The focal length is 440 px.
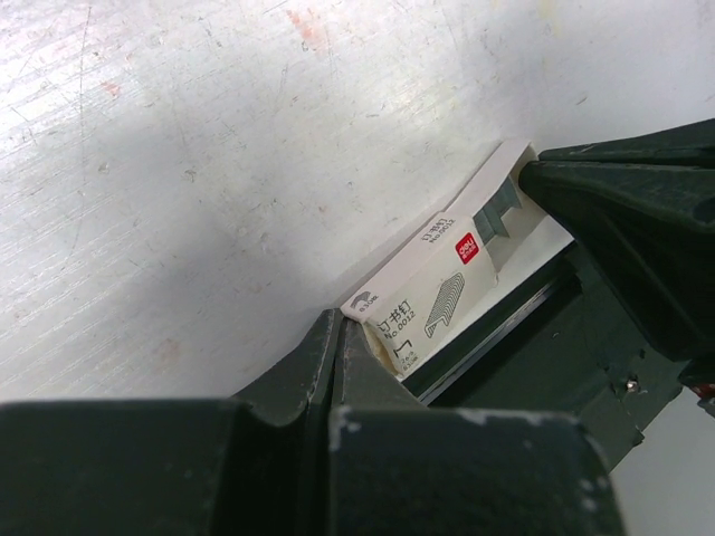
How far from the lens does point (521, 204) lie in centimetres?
16.6

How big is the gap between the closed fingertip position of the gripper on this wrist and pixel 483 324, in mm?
73

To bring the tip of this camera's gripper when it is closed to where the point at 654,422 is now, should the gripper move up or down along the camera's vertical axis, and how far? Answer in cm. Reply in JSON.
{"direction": "down", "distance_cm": 7.8}

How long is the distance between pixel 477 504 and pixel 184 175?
0.114m

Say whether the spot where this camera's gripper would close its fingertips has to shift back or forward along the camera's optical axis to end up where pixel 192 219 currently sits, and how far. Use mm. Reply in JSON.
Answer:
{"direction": "back", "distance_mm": 26}

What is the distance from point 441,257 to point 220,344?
75mm

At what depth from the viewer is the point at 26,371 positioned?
0.373 ft

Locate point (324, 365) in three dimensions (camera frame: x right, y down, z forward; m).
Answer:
(-0.007, 0.020, 0.096)

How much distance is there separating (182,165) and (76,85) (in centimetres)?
2.9

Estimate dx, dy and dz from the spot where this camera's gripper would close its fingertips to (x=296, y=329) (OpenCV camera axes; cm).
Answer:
(-1.5, 0.2, -0.3)

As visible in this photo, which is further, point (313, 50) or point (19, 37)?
point (313, 50)

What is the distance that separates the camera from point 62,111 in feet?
0.339

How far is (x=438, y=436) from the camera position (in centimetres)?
3.2

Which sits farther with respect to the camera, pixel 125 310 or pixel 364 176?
pixel 364 176

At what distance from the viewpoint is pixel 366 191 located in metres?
0.145

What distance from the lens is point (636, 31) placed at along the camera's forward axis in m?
0.183

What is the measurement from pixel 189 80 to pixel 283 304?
0.228 ft

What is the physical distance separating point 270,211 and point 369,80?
5.1 cm

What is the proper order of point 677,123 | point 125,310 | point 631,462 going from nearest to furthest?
point 125,310
point 677,123
point 631,462

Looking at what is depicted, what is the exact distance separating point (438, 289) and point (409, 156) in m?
0.046

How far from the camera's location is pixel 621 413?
0.254m

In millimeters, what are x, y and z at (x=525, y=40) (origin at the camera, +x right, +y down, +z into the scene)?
(62, -85, 159)

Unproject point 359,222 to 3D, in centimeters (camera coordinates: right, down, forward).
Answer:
(0.1, -1.7, 14.7)

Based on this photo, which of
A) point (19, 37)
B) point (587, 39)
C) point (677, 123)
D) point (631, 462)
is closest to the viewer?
point (19, 37)

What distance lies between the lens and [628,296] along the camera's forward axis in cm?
14.3

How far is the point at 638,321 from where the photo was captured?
0.142 meters

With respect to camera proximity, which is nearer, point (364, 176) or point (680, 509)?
point (364, 176)
